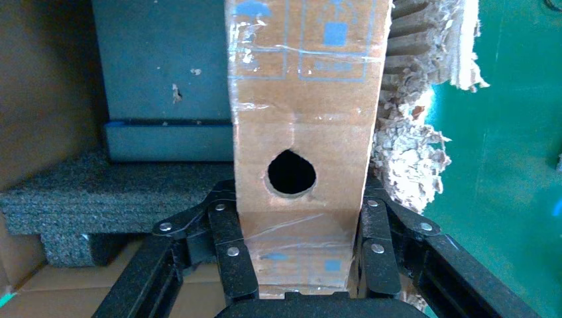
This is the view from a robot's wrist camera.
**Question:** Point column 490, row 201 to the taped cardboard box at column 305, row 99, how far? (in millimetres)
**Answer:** 341 mm

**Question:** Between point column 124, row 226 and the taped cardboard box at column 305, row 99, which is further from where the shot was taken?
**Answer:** point column 124, row 226

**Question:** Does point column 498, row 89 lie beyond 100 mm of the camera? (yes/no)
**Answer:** yes

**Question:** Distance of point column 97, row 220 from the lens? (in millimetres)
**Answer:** 223 mm

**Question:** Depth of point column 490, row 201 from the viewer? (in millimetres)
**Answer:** 333 mm

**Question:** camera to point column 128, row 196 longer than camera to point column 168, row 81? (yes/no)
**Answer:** no

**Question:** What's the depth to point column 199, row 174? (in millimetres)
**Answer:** 255 mm

